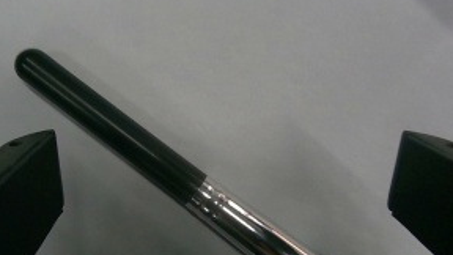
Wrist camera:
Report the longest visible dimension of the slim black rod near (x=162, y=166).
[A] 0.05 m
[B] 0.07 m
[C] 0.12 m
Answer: [B] 0.07 m
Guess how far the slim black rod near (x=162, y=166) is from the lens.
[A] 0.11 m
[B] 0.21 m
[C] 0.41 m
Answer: [A] 0.11 m
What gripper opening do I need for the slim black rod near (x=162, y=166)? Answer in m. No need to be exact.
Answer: 0.01 m
